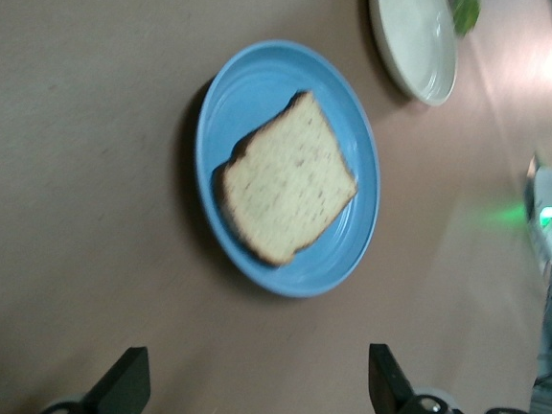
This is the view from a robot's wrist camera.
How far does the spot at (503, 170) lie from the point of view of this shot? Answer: Approx. 722 millimetres.
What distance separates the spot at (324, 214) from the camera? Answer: Approx. 316 millimetres.
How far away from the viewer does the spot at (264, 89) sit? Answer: Approx. 301 millimetres.
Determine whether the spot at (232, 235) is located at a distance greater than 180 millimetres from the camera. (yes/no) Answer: Yes.
